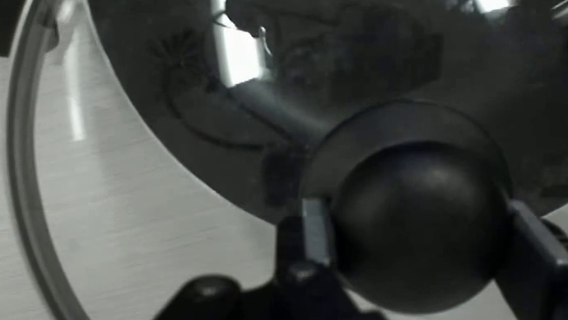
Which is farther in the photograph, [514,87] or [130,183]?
[130,183]

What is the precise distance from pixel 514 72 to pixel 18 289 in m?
0.36

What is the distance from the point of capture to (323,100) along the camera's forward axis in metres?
0.19

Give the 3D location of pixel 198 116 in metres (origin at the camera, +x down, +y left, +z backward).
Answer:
(-0.014, 0.028, -0.199)

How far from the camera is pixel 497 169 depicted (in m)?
0.15

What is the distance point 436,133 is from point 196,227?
0.26m

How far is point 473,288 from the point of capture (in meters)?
0.15

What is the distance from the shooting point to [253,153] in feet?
0.66

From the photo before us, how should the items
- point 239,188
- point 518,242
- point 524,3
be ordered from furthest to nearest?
point 239,188 → point 524,3 → point 518,242

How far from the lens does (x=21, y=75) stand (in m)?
0.19

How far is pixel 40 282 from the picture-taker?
21.0 cm

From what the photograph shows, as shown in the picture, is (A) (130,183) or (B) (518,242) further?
(A) (130,183)

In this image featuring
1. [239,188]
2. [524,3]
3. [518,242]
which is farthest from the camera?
[239,188]

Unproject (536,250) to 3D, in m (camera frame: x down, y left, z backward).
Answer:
(0.021, -0.059, -0.139)

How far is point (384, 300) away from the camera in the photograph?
154mm

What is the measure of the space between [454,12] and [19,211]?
15.5 centimetres

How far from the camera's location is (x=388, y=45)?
188 millimetres

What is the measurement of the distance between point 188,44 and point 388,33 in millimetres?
63

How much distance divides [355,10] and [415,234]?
0.251 ft

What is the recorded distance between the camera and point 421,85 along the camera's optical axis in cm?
19.1

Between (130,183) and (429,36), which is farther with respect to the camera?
(130,183)

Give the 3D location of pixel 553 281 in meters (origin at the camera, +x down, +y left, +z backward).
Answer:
(0.027, -0.059, -0.130)

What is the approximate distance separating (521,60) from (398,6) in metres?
0.04
